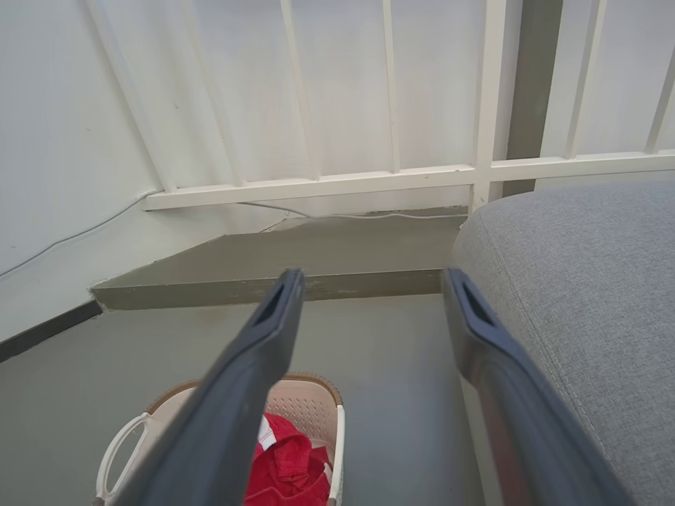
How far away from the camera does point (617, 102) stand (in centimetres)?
70.6

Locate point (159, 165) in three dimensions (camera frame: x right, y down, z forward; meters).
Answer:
(-0.448, -0.222, 0.894)

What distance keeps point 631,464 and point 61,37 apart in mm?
1080

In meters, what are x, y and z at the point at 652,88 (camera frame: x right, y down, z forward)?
(0.682, -0.359, 0.681)

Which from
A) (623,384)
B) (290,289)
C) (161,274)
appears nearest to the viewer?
(290,289)

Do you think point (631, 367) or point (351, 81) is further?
point (351, 81)

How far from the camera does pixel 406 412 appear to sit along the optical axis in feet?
1.87

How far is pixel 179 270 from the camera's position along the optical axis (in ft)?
3.10

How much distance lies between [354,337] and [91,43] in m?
0.85

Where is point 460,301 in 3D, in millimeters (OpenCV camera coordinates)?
(32, 13, 89)

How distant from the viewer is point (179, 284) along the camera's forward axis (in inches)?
35.14

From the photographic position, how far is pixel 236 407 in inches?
2.73

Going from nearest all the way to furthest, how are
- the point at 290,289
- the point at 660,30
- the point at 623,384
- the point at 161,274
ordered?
the point at 290,289, the point at 623,384, the point at 660,30, the point at 161,274

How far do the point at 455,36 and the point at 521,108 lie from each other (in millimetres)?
273

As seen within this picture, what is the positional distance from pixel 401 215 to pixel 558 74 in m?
0.55

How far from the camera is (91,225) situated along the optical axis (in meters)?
0.88

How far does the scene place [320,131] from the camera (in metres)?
0.86

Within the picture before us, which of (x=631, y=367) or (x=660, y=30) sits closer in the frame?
(x=631, y=367)

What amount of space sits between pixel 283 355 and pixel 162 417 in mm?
521

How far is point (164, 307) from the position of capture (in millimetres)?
937

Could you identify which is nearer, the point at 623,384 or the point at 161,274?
the point at 623,384

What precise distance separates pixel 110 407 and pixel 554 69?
126.6 centimetres

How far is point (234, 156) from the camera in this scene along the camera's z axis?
0.85 meters
